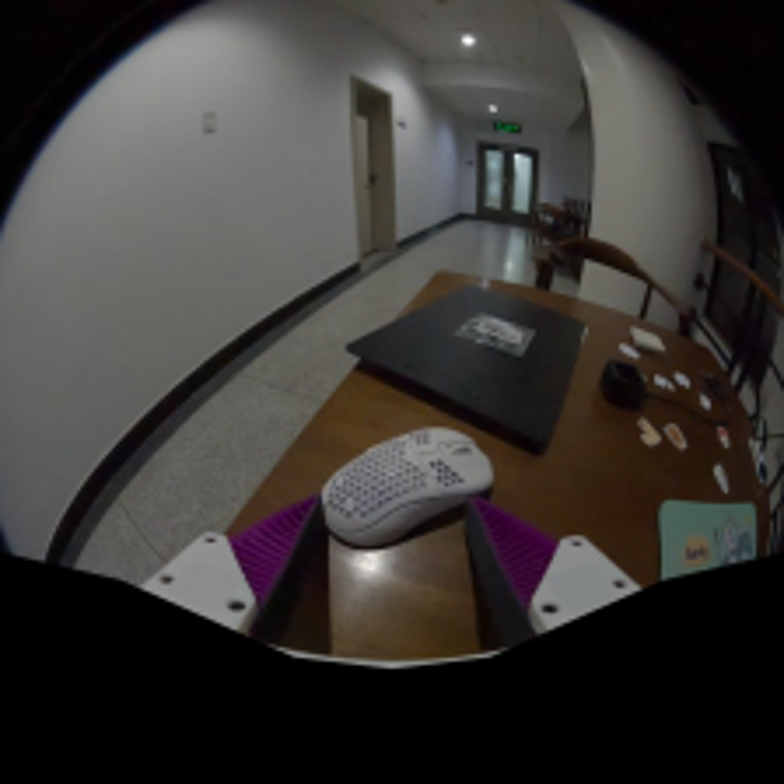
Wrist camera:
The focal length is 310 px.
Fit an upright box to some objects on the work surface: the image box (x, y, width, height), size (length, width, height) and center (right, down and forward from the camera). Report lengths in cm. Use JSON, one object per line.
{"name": "white computer mouse", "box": [322, 427, 172, 119], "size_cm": [11.6, 5.5, 3.2], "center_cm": [1.0, 6.4, 20.2]}

